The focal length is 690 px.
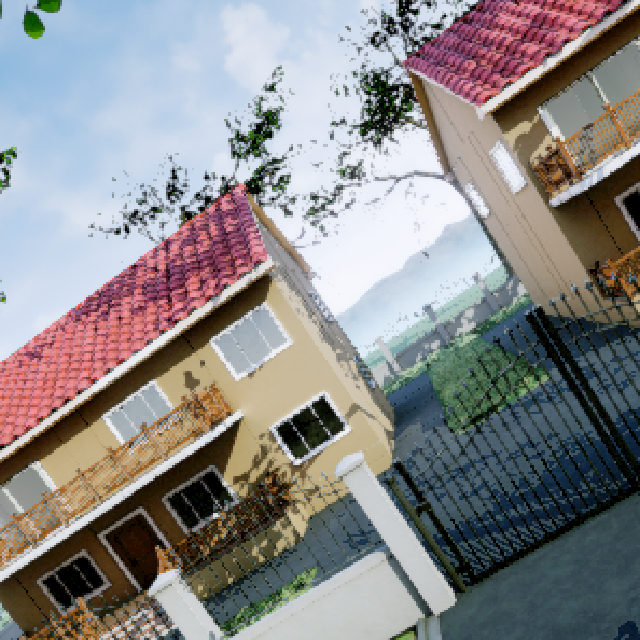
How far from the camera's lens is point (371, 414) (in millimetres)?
21310

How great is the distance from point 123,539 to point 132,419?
382 cm

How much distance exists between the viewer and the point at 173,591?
9540 millimetres

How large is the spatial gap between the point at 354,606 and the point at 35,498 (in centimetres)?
1921

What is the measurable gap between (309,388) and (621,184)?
987 cm

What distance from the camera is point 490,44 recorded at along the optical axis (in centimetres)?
2082

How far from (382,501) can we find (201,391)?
11.6m

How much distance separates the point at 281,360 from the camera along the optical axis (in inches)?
777

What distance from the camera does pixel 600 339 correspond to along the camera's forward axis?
18.5 m

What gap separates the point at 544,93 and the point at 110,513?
1685 cm

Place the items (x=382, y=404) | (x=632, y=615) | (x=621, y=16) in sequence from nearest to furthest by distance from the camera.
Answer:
(x=632, y=615)
(x=621, y=16)
(x=382, y=404)

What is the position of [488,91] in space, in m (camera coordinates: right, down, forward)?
(4.25, -5.53, 18.53)

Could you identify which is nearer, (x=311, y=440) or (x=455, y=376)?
(x=311, y=440)

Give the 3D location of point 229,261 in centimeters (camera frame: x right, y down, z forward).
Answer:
(-258, -148, 2034)

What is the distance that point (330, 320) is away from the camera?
89.9ft

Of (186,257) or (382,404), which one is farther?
(382,404)

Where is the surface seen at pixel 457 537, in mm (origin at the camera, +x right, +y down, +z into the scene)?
(2385, 3805, 11416)

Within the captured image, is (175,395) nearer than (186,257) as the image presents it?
Yes

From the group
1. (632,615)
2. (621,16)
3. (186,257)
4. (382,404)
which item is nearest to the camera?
(632,615)

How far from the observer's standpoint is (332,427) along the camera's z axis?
64.5 ft

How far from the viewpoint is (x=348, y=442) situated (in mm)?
19606

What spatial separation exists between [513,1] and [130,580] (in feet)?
68.8

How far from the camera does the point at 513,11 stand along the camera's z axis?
21469mm
